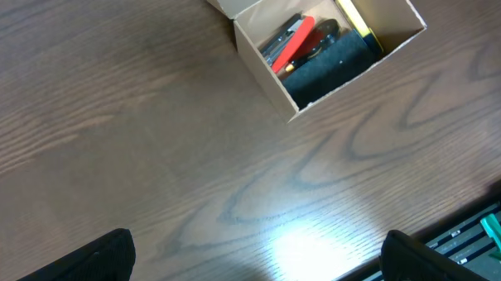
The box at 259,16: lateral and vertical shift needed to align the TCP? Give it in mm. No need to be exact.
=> right by 5 mm / up by 74 mm
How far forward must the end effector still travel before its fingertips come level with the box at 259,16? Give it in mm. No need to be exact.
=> 317 mm
